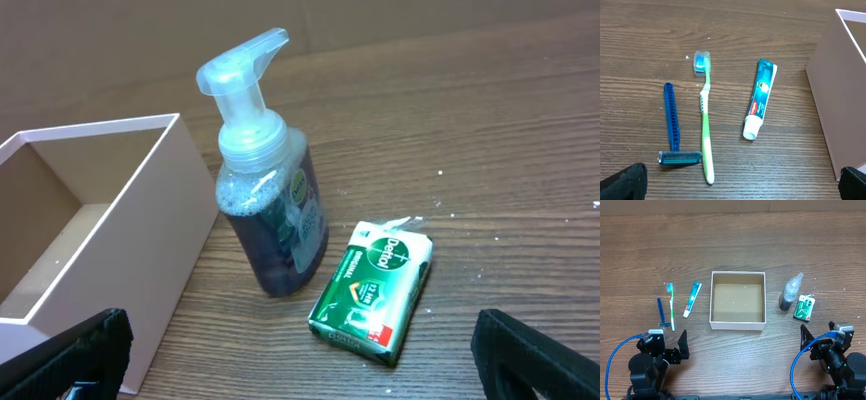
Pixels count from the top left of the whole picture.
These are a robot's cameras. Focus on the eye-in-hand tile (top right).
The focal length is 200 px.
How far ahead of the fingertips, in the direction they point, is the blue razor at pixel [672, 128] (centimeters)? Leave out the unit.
11.3
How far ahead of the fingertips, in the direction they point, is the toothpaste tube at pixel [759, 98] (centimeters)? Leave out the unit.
15.5
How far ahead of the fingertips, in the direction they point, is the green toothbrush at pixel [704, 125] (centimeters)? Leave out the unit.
12.5
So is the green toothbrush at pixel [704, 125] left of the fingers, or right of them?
left
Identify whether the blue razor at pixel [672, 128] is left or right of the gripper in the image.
left
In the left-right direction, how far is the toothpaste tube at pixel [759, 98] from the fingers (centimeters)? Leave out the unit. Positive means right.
1.9
